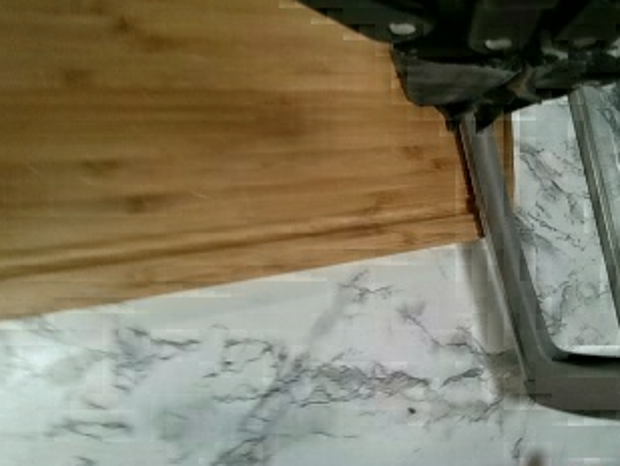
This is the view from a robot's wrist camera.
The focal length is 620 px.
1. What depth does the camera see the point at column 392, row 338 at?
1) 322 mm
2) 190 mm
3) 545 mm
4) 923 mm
1
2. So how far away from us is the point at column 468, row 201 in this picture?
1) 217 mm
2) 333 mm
2
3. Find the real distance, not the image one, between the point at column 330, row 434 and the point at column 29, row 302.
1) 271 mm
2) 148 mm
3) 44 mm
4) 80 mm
2
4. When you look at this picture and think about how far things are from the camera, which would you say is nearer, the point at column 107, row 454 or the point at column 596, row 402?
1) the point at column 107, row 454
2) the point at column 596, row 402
1
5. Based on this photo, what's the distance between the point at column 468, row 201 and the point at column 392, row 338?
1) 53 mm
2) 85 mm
2
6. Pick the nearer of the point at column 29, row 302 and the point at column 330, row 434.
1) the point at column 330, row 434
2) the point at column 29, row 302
2
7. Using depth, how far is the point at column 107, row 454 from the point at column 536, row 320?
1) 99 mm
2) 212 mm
2
